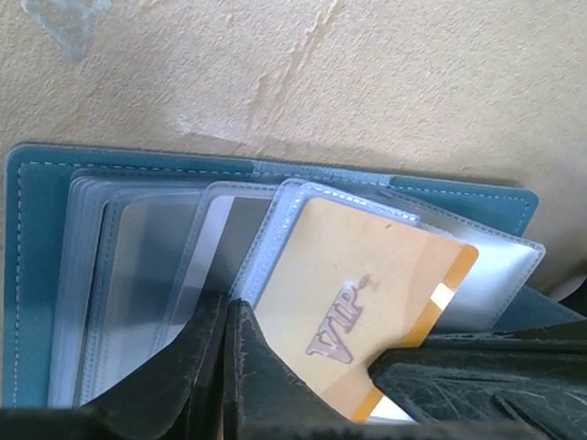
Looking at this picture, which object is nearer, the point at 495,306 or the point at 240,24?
the point at 240,24

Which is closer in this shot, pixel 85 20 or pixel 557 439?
pixel 85 20

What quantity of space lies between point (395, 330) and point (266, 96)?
3.26 inches

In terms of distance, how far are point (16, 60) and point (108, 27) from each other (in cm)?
1.9

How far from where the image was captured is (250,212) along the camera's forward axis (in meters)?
0.133

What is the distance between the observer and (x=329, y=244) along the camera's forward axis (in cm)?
14.4

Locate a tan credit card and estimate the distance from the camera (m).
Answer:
(340, 279), 0.151 m

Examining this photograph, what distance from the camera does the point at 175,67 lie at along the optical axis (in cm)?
11.6

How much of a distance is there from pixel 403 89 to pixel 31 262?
10.5 cm

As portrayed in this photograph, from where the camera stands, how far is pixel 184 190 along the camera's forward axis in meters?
0.125

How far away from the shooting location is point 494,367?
161mm

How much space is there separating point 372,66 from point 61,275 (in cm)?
9.4

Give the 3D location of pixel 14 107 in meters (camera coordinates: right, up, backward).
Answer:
(-0.058, 0.024, -0.107)

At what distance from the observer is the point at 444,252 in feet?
0.508

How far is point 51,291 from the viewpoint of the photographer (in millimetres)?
131

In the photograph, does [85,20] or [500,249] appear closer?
[85,20]

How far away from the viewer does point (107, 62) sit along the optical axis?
0.360ft

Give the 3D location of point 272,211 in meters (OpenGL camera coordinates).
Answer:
(-0.006, 0.002, -0.135)
